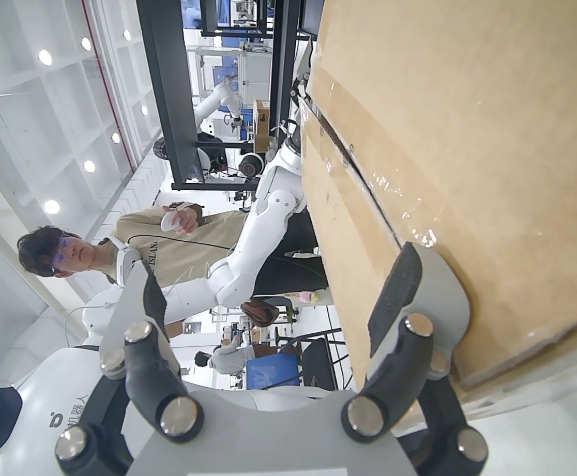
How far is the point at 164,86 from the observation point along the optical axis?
609 millimetres

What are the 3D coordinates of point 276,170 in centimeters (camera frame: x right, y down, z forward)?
(-2.3, -12.0, 46.3)

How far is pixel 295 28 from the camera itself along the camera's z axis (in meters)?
0.557

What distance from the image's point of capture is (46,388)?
365 millimetres

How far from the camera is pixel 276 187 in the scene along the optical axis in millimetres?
475

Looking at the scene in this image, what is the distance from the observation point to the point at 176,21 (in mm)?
690

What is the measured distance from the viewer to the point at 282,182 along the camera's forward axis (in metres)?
0.473

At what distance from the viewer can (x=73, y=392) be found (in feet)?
1.178

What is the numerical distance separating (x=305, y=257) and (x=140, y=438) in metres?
0.744

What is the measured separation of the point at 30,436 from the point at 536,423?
597 mm

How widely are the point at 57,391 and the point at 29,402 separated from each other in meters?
0.046

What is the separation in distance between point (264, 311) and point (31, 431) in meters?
1.100

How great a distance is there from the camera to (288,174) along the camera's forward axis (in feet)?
1.525

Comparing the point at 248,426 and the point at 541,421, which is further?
the point at 541,421

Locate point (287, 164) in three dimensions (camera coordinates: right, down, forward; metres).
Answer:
(-0.003, -0.126, 0.448)

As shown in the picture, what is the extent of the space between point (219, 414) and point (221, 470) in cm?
1.1

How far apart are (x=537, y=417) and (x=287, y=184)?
17.02 inches

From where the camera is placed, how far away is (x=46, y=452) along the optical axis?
0.976ft

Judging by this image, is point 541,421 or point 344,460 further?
point 541,421

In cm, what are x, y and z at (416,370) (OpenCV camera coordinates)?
(3.2, 3.4, 6.3)

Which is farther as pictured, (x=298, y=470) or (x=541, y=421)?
(x=541, y=421)
